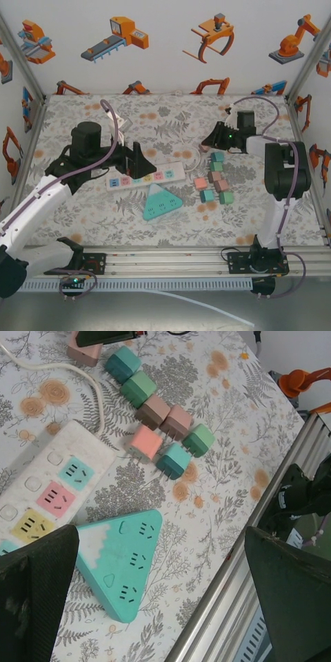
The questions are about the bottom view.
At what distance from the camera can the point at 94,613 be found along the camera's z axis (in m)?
0.34

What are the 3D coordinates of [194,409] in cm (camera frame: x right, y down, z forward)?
(5.3, -16.3, 50.6)

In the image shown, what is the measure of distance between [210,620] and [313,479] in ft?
0.99

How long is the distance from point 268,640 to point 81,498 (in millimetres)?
397

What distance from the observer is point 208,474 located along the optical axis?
19.10 inches

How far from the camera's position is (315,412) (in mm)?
722

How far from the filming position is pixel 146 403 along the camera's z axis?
420 mm

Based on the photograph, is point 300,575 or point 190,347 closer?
point 300,575

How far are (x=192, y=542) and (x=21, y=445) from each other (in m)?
0.28

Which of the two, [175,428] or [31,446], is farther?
[175,428]

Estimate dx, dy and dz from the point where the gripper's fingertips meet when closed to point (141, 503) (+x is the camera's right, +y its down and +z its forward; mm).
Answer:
(-33, -9, 258)

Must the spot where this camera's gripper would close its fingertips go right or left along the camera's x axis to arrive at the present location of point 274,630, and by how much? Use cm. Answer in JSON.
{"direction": "right", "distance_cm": 4.7}

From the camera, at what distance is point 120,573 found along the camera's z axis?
1.081 ft

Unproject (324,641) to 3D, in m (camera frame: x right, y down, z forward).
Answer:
(0.045, 0.041, 0.076)

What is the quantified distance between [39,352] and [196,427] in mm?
265

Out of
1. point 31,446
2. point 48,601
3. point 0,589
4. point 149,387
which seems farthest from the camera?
point 149,387

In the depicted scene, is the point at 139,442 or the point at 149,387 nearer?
the point at 139,442

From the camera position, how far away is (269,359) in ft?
2.30

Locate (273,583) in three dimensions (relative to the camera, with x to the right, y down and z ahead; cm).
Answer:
(4.4, 3.5, 11.0)

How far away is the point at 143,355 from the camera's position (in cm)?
47.6

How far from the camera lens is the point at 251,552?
137mm

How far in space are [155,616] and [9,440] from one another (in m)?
0.30

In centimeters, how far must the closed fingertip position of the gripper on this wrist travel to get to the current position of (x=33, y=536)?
20.8

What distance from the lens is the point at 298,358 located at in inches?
26.10

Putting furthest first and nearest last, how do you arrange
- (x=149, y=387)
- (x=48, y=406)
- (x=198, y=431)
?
(x=198, y=431)
(x=149, y=387)
(x=48, y=406)

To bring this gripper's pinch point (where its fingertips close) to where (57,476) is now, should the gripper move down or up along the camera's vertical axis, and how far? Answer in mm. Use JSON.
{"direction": "up", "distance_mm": 44}

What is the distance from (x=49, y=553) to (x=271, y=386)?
0.69 metres
